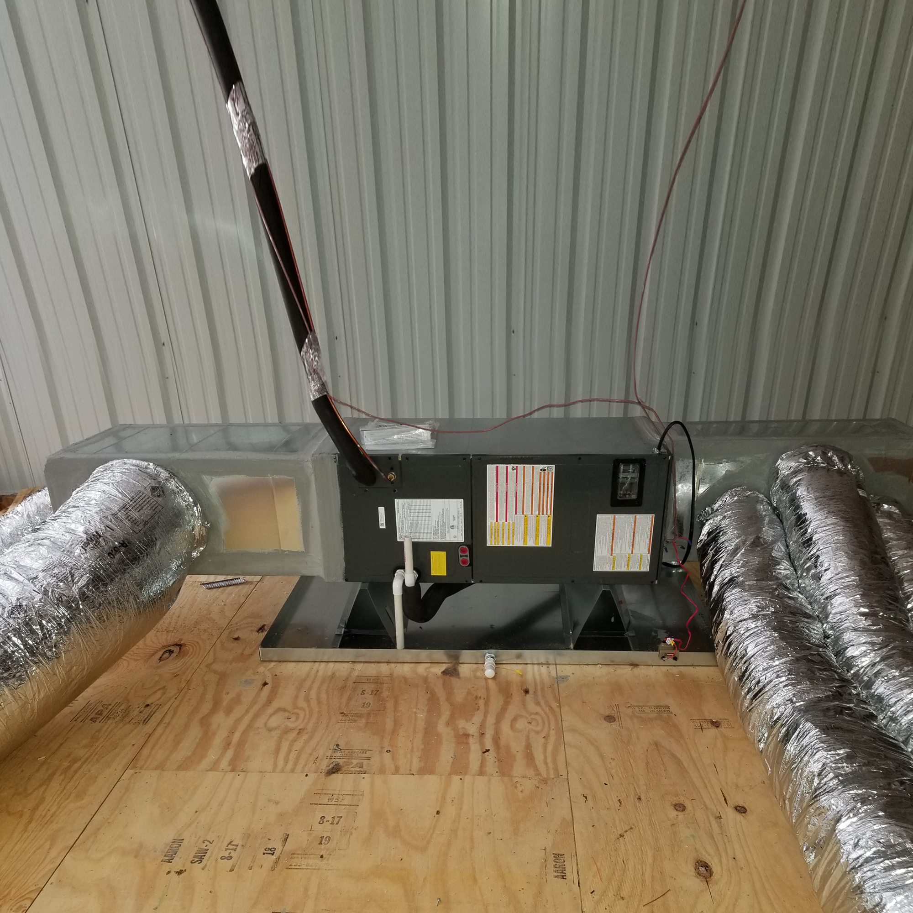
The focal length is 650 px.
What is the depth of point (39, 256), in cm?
355.6
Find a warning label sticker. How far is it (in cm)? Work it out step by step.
Position in the image: (519, 504)
Opposite edges: (516, 544), (523, 463)
Apparent size = sqrt((523 - 516)^2 + (544 - 463)^2) = 81 px
Real size ≈ 29.6 cm
Depth = focal length * real size / apparent size = 650 * 29.6 / 81 = 237.5 cm
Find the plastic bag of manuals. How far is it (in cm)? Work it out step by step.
Position in the image: (398, 435)
Opposite edges: (361, 435), (434, 435)
Apparent size = 434 - 361 = 73 px
Real size ≈ 27.5 cm
Depth = focal length * real size / apparent size = 650 * 27.5 / 73 = 244.9 cm
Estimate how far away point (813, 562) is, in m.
2.11
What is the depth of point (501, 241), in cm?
328.3
